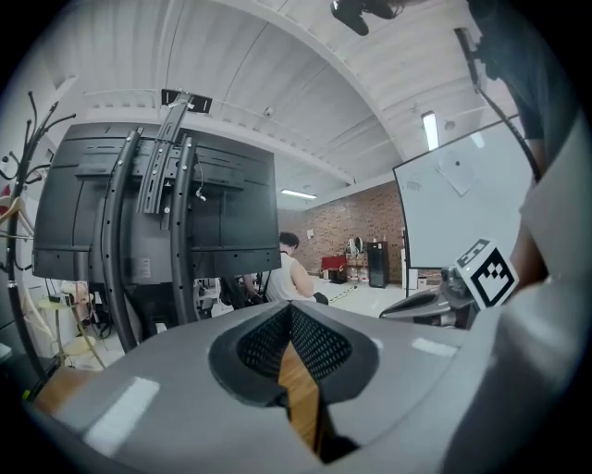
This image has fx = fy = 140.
[INFO] pixel 246,148 camera range: 63 cm.
[INFO] more remote of pixel 415,251 and pixel 166,218: Pixel 415,251.
[INFO] more distant of pixel 349,249 / pixel 295,166: Pixel 349,249.
[INFO] range to pixel 328,164: 269 cm.
[INFO] direct distance pixel 328,164–pixel 415,251: 245 cm.
[INFO] estimated 3D distance, pixel 349,249 to pixel 246,148: 308 cm.
[INFO] pixel 388,219 camera distance: 264 cm.
